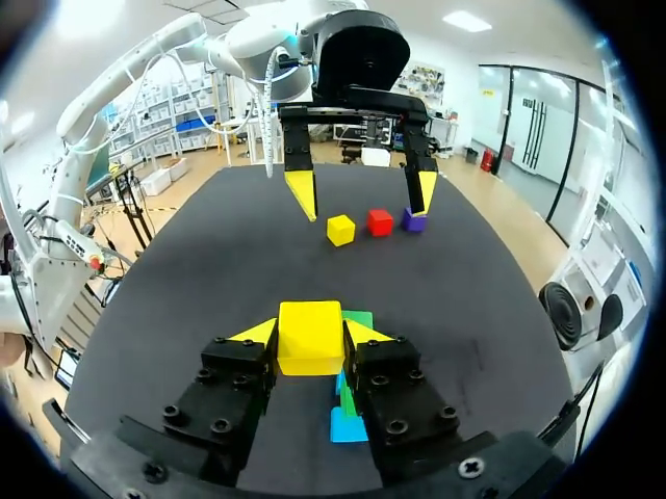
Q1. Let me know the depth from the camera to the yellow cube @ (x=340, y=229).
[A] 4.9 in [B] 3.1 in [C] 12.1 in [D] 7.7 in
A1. C

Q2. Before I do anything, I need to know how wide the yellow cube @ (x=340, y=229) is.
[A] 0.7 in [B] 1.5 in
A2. B

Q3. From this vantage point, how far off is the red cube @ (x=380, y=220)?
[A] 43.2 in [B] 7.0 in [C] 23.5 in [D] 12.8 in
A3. D

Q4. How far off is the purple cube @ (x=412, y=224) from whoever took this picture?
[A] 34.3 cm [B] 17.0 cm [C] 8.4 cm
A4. A

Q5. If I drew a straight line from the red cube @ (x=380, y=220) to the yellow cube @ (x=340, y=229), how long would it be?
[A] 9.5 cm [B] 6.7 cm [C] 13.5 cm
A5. B

